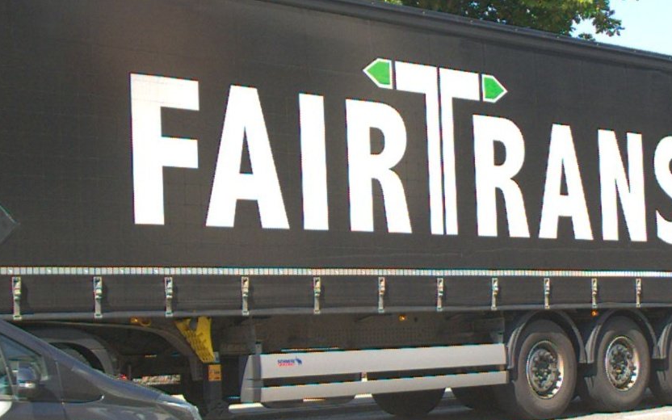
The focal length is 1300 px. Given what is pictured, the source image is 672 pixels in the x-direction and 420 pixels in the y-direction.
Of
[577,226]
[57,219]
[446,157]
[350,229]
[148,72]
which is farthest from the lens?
[577,226]

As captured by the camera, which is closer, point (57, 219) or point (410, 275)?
point (57, 219)

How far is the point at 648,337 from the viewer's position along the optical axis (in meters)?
15.1

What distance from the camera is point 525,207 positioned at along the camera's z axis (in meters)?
13.8

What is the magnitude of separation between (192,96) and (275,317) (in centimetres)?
227

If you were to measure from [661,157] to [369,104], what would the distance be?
4568 mm

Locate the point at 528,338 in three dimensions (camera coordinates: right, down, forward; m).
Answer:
(2.05, 1.30, 13.80)

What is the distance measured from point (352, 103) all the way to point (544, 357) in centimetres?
360

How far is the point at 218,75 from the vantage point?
37.2 ft

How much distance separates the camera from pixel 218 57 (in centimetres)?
1139

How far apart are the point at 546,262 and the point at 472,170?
1.43 metres

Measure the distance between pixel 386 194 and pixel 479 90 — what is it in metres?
1.75

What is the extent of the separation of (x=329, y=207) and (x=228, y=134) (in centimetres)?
124

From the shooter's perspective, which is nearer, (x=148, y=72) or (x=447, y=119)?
(x=148, y=72)

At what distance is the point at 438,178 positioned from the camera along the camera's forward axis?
13.0 meters

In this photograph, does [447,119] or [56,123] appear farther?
[447,119]

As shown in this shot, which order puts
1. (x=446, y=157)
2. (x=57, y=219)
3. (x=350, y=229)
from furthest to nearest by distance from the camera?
(x=446, y=157)
(x=350, y=229)
(x=57, y=219)

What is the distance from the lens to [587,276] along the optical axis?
565 inches

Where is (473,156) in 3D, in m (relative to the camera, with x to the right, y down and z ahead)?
(1.41, -0.52, 13.38)

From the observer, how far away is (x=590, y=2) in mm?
27215

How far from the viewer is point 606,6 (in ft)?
92.5

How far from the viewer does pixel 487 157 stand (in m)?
13.5

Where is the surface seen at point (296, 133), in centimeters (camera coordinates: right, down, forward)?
(-36, -65, 1184)
